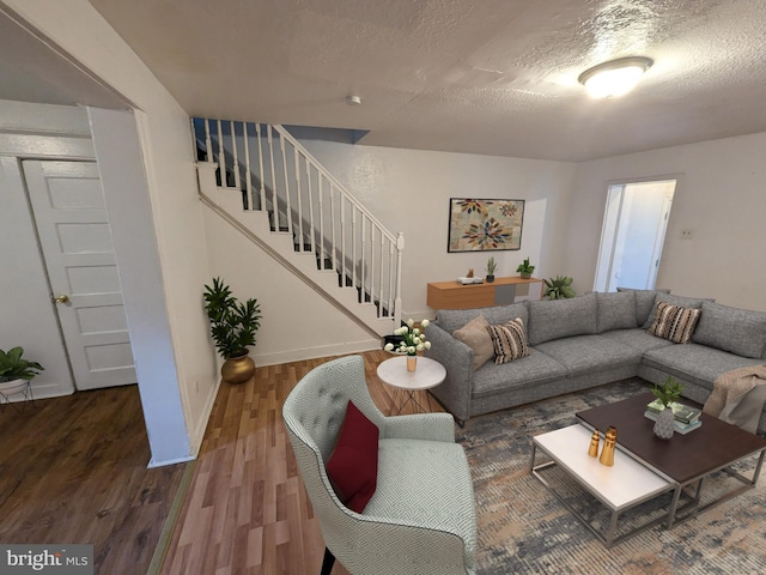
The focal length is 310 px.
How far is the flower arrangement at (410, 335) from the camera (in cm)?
217.6
